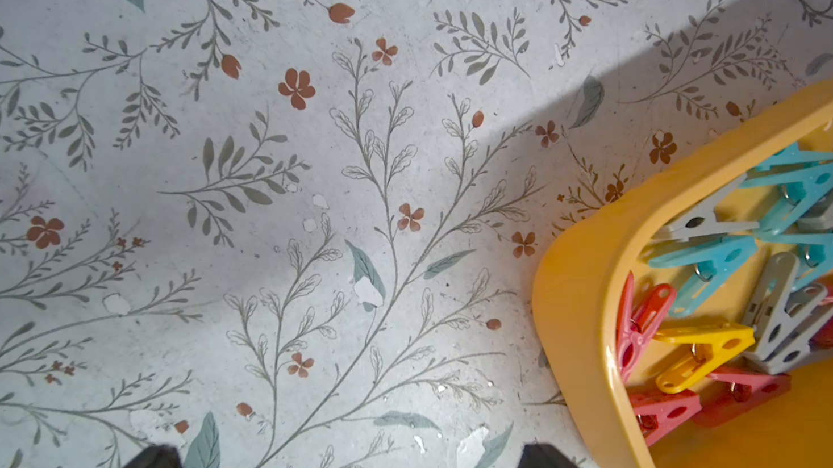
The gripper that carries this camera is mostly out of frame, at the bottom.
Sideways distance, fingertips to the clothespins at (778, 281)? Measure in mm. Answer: 214 mm right
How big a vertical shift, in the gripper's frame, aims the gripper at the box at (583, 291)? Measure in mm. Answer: 8 mm up
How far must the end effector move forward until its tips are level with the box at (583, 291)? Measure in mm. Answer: 63 mm
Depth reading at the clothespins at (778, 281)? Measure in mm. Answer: 197 mm
